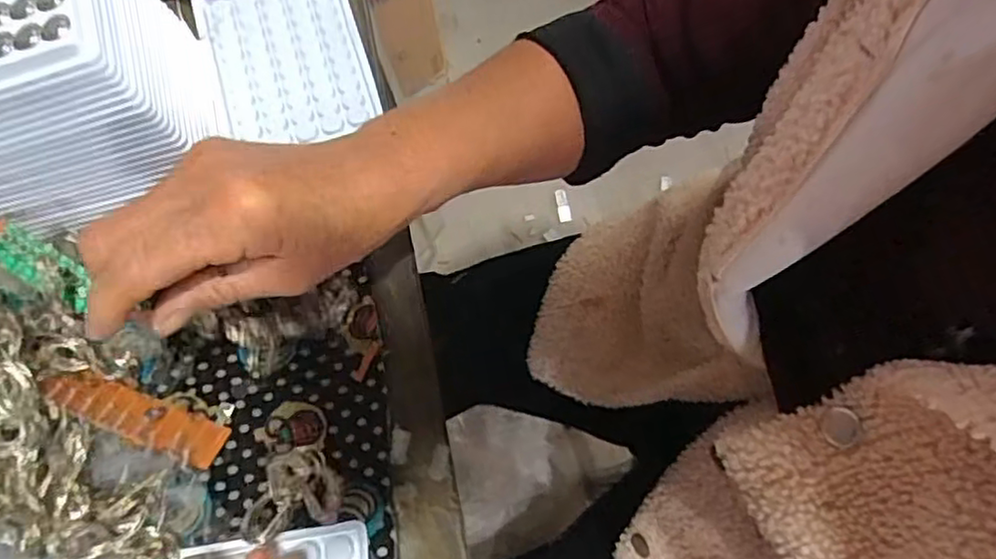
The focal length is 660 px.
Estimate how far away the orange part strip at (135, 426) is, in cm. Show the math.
Edges: (43, 383), (222, 451)
Physical size ≈ 9.7 cm
Size in pixels = √((222 − 43)² + (451 − 383)²) = 191 px
Distance = focal length × physical size / size in pixels = 660 × 9.7 / 191 = 33.5 cm
